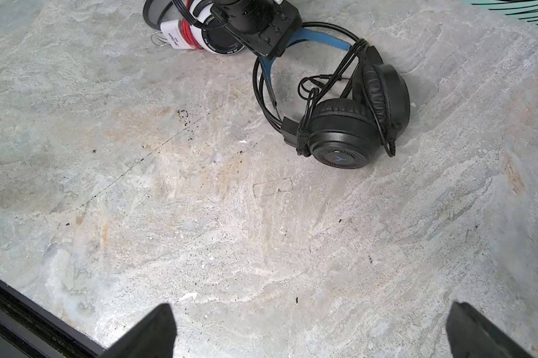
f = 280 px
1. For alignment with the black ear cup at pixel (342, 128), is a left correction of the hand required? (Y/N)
N
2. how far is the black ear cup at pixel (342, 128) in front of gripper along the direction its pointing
25.5 cm
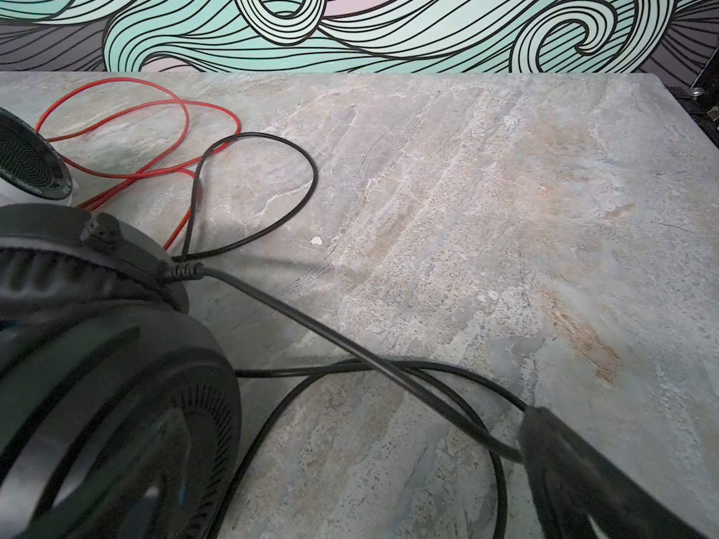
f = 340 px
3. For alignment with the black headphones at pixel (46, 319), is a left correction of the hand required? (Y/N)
Y
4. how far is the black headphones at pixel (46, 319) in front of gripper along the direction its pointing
2.2 cm
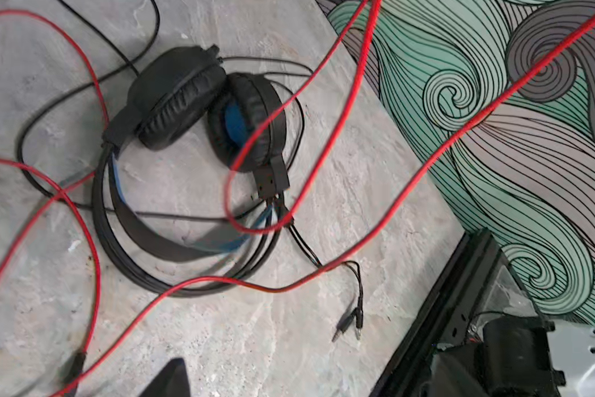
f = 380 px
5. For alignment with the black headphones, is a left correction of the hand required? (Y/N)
Y
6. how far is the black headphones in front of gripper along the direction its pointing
27.0 cm
